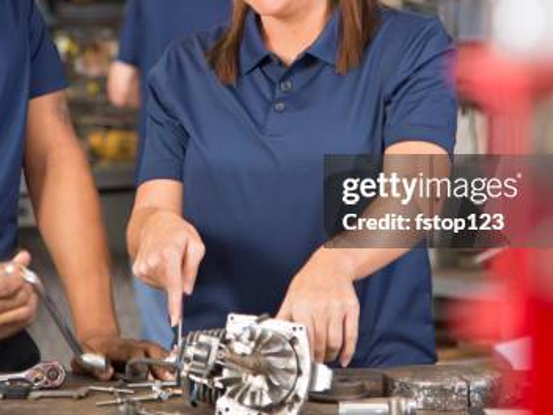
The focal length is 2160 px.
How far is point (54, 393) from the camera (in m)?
2.71
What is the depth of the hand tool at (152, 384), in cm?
273.5
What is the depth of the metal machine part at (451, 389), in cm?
262.9
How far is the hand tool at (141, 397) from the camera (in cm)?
268.1
